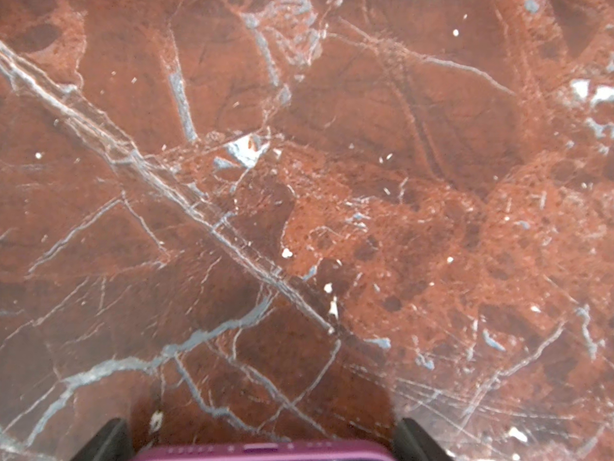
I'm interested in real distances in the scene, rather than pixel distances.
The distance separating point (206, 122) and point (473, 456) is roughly 4.7 in.
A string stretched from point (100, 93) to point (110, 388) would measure 3.4 in.
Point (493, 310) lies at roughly 4.3 in from the camera.
